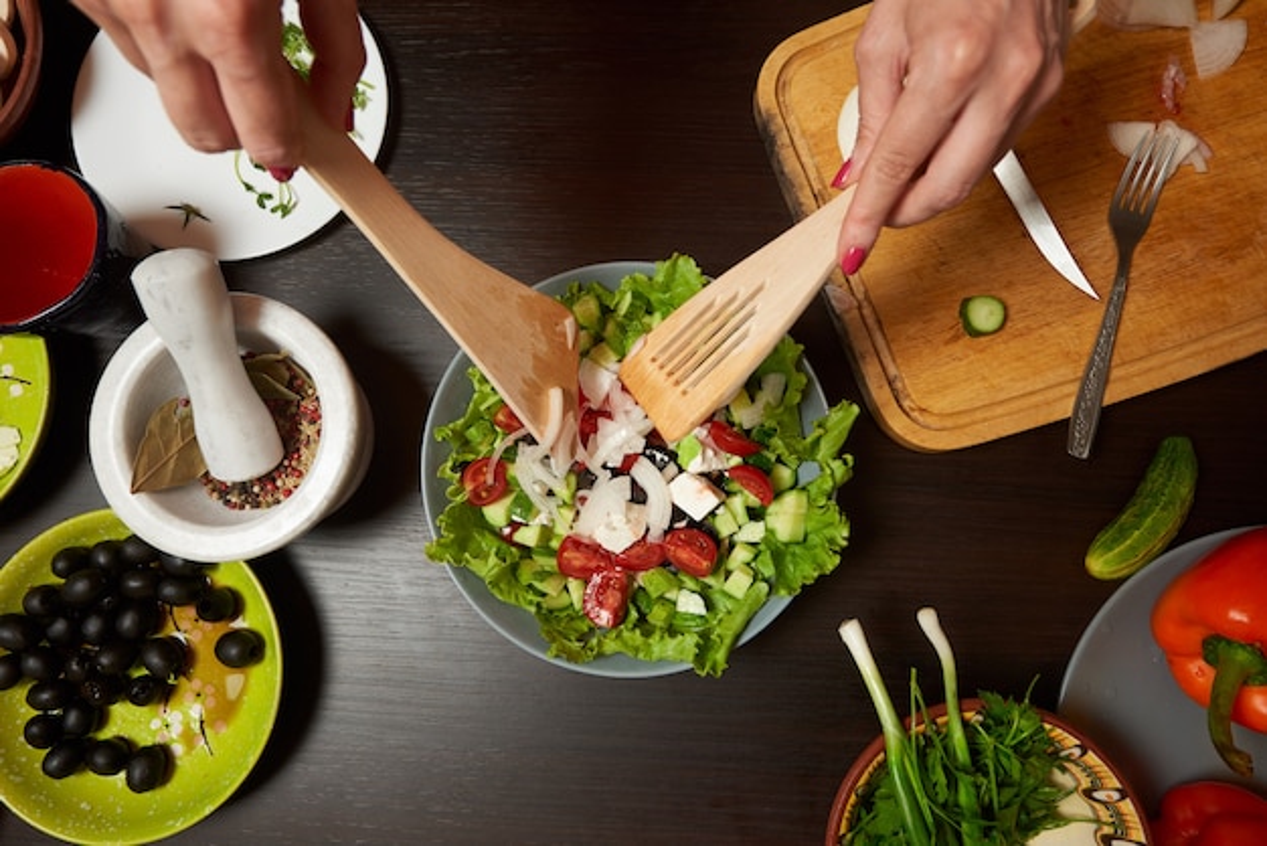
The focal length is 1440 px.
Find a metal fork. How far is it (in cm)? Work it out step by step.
Location: (1126, 237)
Opposite edges: (1073, 456), (1154, 132)
Size in pixels = √((1154 − 1073)² + (456 − 132)²) = 334 px
Real size ≈ 18.6 cm
Distance = focal length × real size / size in pixels = 1440 × 18.6 / 334 = 80.2 cm
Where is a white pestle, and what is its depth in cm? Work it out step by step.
Location: (209, 361)
Opposite edges: (164, 251), (254, 476)
Size in pixels = √((254 − 164)² + (476 − 251)²) = 242 px
Real size ≈ 12.1 cm
Distance = focal length × real size / size in pixels = 1440 × 12.1 / 242 = 72.0 cm
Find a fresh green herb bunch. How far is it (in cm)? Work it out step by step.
Location: (990, 782)
Opposite edges: (840, 838), (1057, 753)
Size in pixels = √((1057 − 840)² + (838 − 753)²) = 233 px
Real size ≈ 11.9 cm
Distance = focal length × real size / size in pixels = 1440 × 11.9 / 233 = 73.5 cm
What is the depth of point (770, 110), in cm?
82.4
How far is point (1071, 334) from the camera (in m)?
0.804
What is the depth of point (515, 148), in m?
0.837
